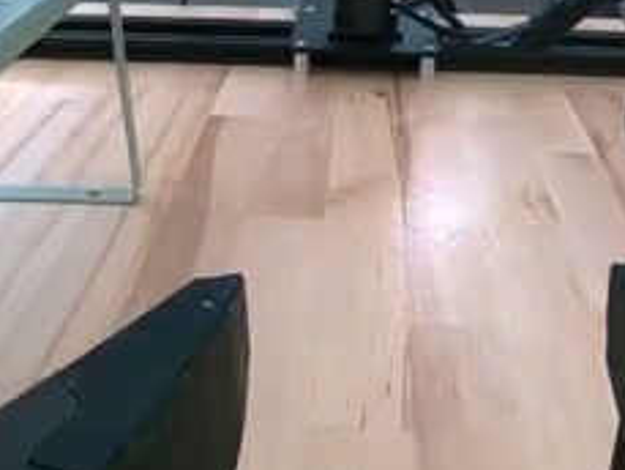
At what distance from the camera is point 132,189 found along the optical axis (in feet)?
1.737

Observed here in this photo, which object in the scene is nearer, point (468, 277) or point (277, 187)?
point (468, 277)

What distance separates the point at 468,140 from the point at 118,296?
0.918 feet

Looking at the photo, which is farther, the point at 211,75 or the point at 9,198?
the point at 211,75

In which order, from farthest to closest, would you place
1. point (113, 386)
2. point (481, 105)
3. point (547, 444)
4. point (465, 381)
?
point (481, 105), point (465, 381), point (547, 444), point (113, 386)

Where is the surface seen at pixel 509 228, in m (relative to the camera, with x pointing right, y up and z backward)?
(0.113, 0.004, -0.504)

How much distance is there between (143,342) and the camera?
0.277 ft

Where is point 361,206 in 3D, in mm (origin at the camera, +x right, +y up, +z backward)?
(30, 18, -527)

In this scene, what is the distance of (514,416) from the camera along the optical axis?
0.367 m

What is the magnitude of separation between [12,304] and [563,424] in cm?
26.1

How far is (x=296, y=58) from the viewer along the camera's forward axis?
0.737 m

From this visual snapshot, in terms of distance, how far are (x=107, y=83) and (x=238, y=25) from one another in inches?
5.73

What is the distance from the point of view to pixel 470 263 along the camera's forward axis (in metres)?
0.471

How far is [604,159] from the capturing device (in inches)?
22.99

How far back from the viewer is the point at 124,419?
0.229ft

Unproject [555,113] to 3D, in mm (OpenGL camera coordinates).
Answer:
(184, 92, -657)

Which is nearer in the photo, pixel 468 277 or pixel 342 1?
pixel 468 277

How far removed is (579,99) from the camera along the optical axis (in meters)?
0.681

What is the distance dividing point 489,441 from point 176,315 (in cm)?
28.7

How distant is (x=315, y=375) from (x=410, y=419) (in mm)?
48

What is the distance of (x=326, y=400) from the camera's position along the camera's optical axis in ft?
1.237

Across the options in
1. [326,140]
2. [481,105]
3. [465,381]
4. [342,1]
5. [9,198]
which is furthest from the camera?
[342,1]
